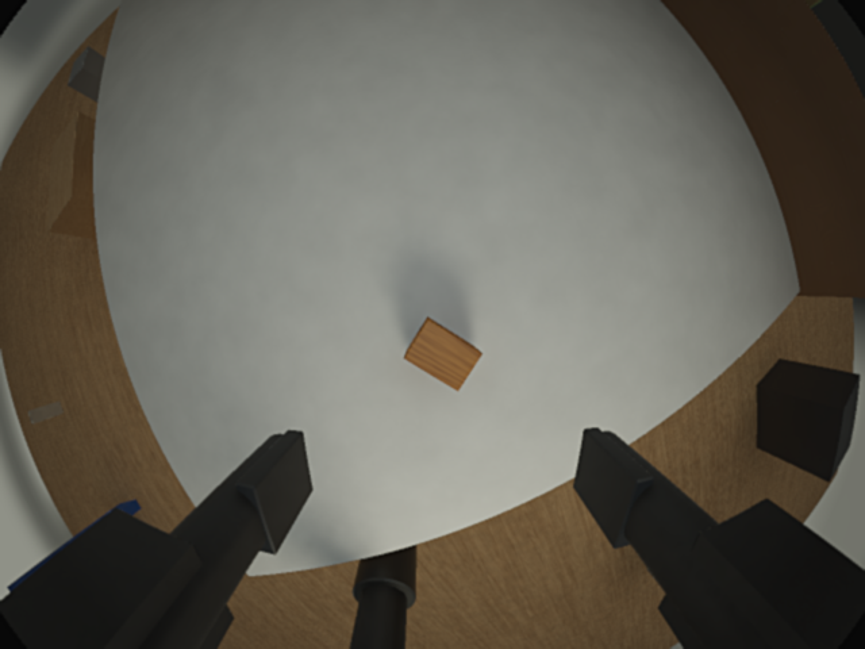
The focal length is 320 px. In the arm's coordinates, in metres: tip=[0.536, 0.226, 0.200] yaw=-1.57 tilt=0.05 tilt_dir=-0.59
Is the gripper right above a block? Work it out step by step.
Block: pixel (442, 354)
Going straight down, the gripper lands at: (431, 358)
Offset right in the image ≈ 0.010 m
Offset up in the image ≈ 0.003 m
Image right, in the arm's axes = (cos(yaw), sin(yaw)) = (cos(-1.57), sin(-1.57)) = (0.001, -1.000)
Image up, in the arm's axes = (-sin(yaw), cos(yaw)) = (1.000, 0.001)
Move = offset right × image right + offset up × image up = 0.010 × (0.001, -1.000) + 0.003 × (1.000, 0.001) = (0.003, -0.010) m
New position = tip + move = (0.536, 0.226) + (0.003, -0.010) = (0.539, 0.216) m
Length of the move = √(0.003² + (-0.010)²) = 0.010 m
Lined up (within 0.02 m)? 0.010 < 0.02, so yes
